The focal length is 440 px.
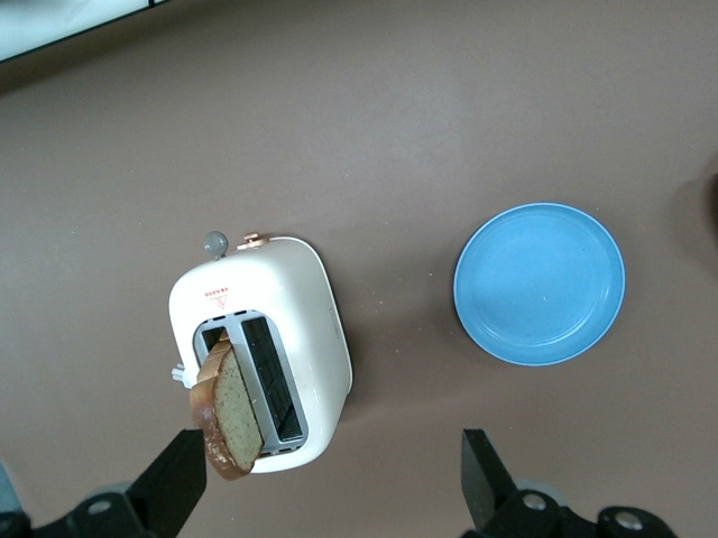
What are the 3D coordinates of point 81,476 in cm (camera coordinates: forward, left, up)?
(65.9, 43.1, -31.1)

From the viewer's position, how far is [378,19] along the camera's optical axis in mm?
497

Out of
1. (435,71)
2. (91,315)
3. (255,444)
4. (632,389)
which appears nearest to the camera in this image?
(255,444)

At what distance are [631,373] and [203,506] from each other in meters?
0.630

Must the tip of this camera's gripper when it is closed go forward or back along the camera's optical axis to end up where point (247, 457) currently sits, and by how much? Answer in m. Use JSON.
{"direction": "forward", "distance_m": 0.228}

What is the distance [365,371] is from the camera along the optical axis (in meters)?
0.582

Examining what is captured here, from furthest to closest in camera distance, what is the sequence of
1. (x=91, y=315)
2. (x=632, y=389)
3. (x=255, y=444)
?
(x=91, y=315)
(x=632, y=389)
(x=255, y=444)

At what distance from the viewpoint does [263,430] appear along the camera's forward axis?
0.434 m

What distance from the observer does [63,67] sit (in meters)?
0.543

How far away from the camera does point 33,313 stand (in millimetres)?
614

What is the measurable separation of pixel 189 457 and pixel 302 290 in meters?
0.306

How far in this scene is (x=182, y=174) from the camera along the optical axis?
1.818ft

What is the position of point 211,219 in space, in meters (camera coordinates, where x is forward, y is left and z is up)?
(0.562, 0.196, 0.071)

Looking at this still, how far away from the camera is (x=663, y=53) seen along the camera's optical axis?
0.477 m

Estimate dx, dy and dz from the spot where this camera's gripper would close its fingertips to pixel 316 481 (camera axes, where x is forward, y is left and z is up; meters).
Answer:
(0.457, 0.055, -0.236)

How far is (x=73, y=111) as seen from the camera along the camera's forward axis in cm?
55.2

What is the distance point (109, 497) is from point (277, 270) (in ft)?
1.030

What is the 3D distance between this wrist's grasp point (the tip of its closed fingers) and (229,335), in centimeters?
28.0

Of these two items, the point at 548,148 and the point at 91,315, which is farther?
the point at 91,315

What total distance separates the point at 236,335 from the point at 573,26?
1.621ft

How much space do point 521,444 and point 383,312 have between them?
25.9cm

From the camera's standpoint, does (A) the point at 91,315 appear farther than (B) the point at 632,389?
Yes

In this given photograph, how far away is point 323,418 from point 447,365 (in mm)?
206

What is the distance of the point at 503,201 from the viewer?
52.3 cm

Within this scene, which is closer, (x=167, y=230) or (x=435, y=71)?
(x=435, y=71)

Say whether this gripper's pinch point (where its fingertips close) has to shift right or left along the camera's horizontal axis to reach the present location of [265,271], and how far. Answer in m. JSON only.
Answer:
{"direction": "left", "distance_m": 0.081}

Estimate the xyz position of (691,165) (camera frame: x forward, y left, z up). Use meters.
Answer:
(0.496, -0.379, 0.125)
